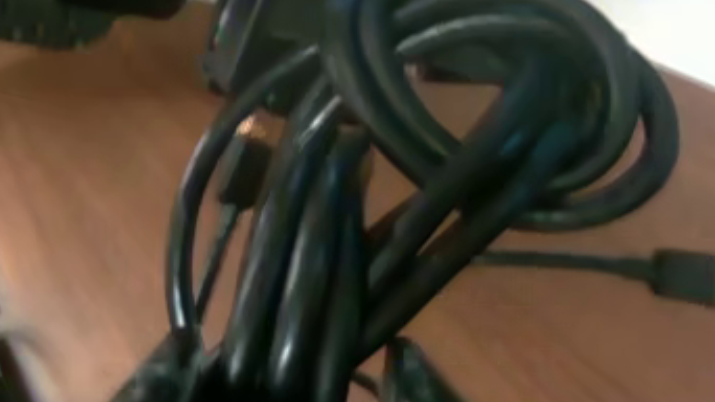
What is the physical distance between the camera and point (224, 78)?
18.5 centimetres

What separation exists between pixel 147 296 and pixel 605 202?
0.560 meters

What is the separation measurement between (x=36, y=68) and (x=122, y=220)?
0.377 metres

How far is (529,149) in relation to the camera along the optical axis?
10.7cm

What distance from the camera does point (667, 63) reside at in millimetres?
795

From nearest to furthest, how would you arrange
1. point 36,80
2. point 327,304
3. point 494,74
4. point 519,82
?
point 327,304
point 519,82
point 494,74
point 36,80

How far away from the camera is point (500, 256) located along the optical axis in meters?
0.618

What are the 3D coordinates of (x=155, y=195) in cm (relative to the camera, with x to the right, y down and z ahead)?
(-21.4, -0.6, 70.8)

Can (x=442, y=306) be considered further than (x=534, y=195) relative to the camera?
Yes

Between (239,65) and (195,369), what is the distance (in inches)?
4.48

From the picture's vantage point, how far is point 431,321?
0.575m

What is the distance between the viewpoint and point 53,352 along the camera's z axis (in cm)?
57.7

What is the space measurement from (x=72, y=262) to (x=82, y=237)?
1.32 inches

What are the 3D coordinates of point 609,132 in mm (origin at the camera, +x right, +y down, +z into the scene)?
(40, -11, 112)

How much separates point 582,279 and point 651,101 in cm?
50.2

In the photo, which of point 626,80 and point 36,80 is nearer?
point 626,80

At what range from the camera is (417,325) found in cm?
57.2

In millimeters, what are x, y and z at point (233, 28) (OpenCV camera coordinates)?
(-35, -48, 182)

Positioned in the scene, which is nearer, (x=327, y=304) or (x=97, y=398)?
(x=327, y=304)

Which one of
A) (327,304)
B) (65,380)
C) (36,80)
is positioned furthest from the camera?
(36,80)

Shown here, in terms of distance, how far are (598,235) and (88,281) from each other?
1.534ft

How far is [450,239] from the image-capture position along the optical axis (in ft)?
0.342

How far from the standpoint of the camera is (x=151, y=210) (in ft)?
2.274
